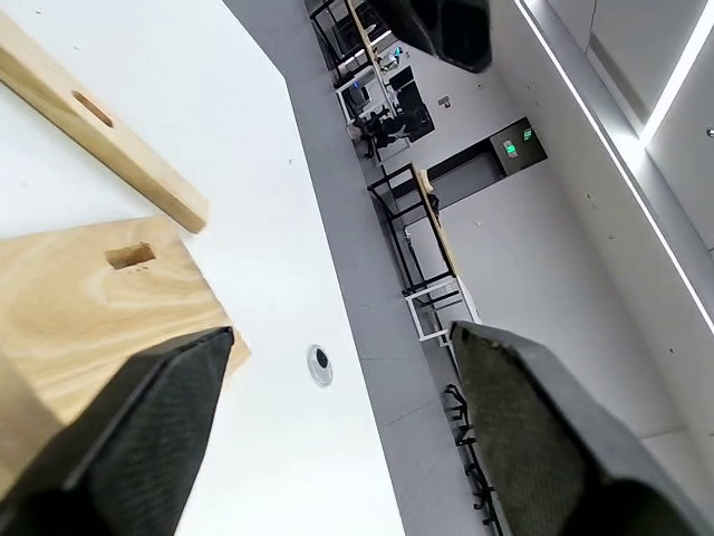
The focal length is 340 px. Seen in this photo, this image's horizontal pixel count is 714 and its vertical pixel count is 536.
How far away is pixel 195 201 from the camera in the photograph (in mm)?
302

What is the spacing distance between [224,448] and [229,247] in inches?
7.49

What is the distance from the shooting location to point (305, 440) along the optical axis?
0.334m

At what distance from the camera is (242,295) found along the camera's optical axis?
335mm

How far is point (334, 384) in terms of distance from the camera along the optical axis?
0.417 metres

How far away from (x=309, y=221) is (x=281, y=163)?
9.8cm

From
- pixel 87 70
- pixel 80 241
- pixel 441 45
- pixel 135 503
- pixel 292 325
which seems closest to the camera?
pixel 135 503

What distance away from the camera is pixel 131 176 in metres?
0.263

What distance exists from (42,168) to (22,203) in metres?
0.033

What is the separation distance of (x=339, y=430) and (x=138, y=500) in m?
0.352

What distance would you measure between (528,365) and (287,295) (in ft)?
1.158

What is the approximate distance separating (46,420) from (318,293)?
333 mm

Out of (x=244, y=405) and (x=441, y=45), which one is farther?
(x=244, y=405)

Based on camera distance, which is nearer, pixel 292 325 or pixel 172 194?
pixel 172 194

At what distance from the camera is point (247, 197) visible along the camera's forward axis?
0.410 m

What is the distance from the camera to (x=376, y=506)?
0.396 metres

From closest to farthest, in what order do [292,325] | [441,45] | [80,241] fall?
[441,45]
[80,241]
[292,325]

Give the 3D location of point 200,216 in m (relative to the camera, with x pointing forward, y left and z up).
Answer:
(0.303, 0.134, 0.073)

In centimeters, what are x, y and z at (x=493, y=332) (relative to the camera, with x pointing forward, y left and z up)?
(8.5, -3.6, -0.9)

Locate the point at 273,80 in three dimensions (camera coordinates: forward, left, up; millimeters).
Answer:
(633, 143, 405)

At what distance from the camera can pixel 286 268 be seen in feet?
1.390

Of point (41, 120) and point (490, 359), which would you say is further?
point (41, 120)

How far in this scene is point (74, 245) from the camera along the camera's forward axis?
20.3cm
